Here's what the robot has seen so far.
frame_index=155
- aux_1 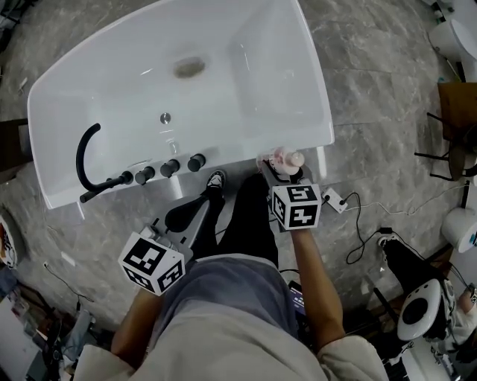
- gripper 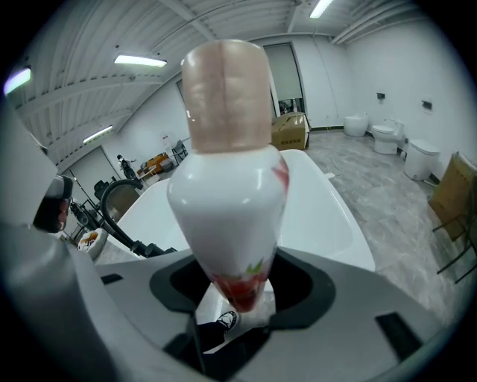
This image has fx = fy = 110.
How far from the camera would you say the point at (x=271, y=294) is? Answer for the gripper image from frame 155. 0.22 meters
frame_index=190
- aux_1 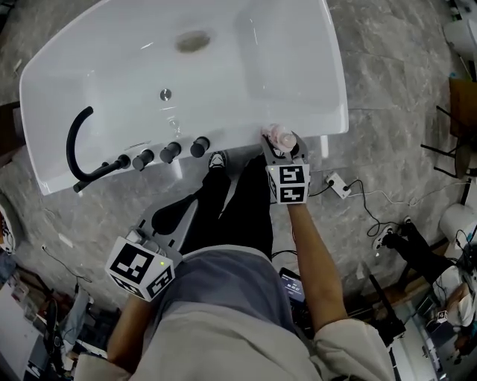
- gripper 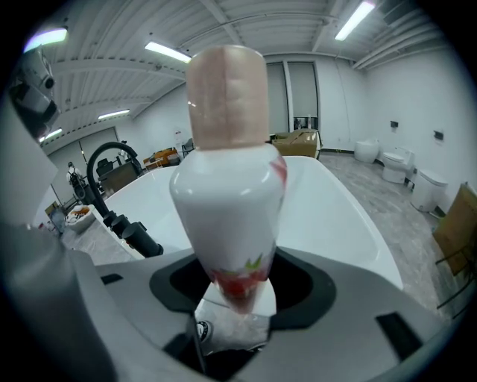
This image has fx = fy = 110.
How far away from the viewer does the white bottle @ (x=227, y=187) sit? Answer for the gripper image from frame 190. 0.05 meters
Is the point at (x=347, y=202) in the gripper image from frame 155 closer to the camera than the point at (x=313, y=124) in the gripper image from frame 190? yes
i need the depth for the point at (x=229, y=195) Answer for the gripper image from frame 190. 0.05 meters
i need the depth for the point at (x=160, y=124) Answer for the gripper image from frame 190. 3.63 meters
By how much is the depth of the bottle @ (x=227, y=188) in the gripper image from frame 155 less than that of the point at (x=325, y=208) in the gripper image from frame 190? 0.32 meters
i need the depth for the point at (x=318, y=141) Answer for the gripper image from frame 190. 1.58 meters
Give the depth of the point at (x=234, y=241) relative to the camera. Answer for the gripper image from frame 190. 0.05 meters
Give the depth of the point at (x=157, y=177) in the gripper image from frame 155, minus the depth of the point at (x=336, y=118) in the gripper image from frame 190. 0.91 meters
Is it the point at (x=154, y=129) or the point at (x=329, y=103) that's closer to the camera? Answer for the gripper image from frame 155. the point at (x=329, y=103)
